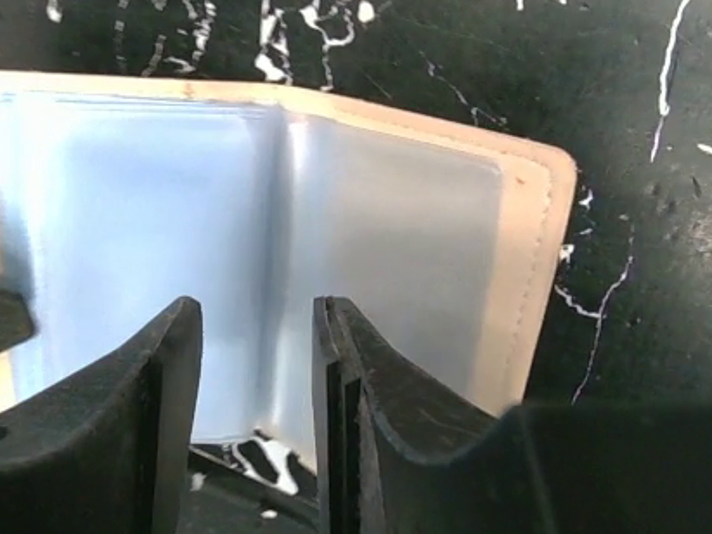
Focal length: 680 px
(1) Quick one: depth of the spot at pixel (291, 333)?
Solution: 7.6 inches.
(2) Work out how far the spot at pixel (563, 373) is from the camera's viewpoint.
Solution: 6.9 inches.
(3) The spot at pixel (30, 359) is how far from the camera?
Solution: 6.7 inches.
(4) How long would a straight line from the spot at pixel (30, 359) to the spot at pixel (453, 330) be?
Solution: 4.3 inches.
